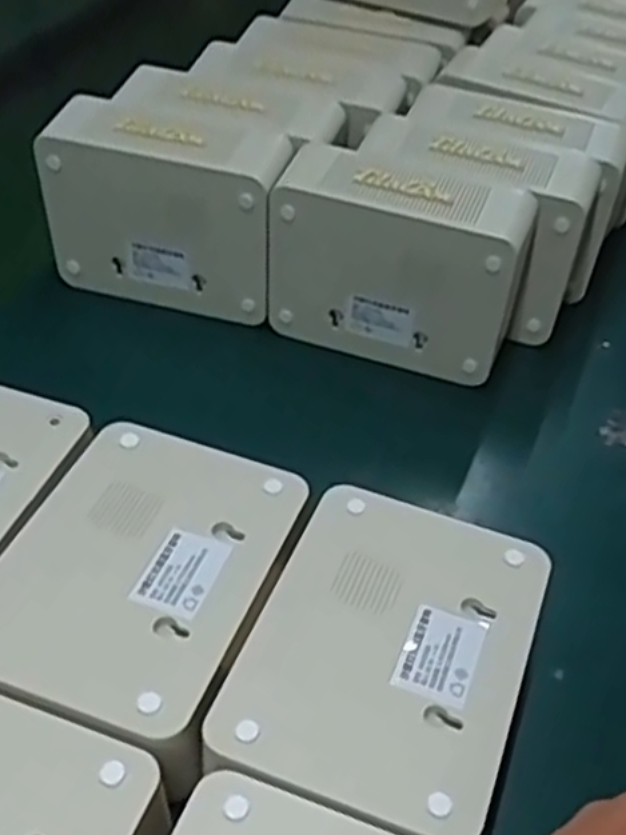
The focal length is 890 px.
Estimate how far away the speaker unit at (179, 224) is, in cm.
54.4
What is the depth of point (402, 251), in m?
0.494
